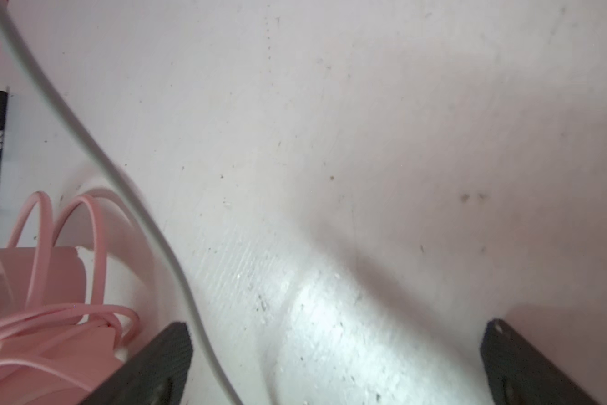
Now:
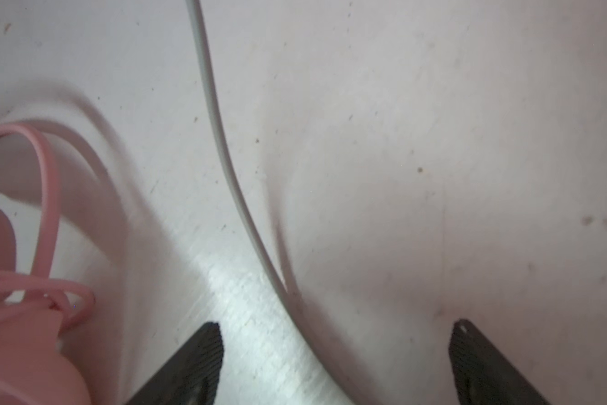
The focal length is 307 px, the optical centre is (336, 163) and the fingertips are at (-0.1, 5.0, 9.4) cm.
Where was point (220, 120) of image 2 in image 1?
[197, 165]
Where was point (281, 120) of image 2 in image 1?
[235, 156]
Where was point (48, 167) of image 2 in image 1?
[97, 224]
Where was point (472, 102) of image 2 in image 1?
[363, 110]
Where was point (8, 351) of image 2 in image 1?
[76, 357]
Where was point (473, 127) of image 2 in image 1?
[366, 132]
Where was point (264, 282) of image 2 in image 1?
[237, 289]
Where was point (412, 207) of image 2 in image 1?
[329, 211]
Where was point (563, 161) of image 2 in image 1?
[438, 147]
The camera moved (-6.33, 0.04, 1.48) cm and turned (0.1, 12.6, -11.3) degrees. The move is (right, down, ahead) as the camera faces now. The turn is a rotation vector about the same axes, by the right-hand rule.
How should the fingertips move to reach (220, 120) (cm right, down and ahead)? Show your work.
Match in image 1: (197, 165)
Lens distortion: small
Without the rotation = (197, 165) rotated by (-0.1, -12.6, 11.3) degrees = (108, 127)
Parallax in x = 108 - 220 = -112 px
Pixels from centre = 108 - 336 = -228 px
Depth = (focal length * move right - pixels from centre * move ahead) / parallax = (307 * (-6.33) - (-228) * 1.48) / (-112) = (-1943.31 - (-337.44)) / (-112) = -1605.87 / (-112) = 14.3 cm
Right of the camera = (x - centre x) * depth / focal length = (220 - 336) * 14.3 / 307 = -5.4 cm
Down from the camera = (y - centre y) * depth / focal length = (120 - 163) * 14.3 / 307 = -2.0 cm
Offset = (right, down, depth) - fingertips = (-5.4, -2.0, 14.3) - (-0.1, 5.0, 9.4) = (-5.3, -7.0, 4.9) cm
Between the fingers? no
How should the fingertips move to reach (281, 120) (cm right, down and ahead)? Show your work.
Match in image 1: (235, 156)
Lens distortion: small
Without the rotation = (235, 156) rotated by (-0.1, -12.6, 11.3) degrees = (157, 127)
Parallax in x = 157 - 281 = -124 px
Pixels from centre = 157 - 336 = -179 px
Depth = (focal length * move right - pixels from centre * move ahead) / parallax = (307 * (-6.33) - (-179) * 1.48) / (-124) = (-1943.31 - (-264.92)) / (-124) = -1678.39 / (-124) = 13.5 cm
Right of the camera = (x - centre x) * depth / focal length = (281 - 336) * 13.5 / 307 = -2.4 cm
Down from the camera = (y - centre y) * depth / focal length = (120 - 163) * 13.5 / 307 = -1.9 cm
Offset = (right, down, depth) - fingertips = (-2.4, -1.9, 13.5) - (-0.1, 5.0, 9.4) = (-2.3, -6.9, 4.1) cm
Between the fingers? no
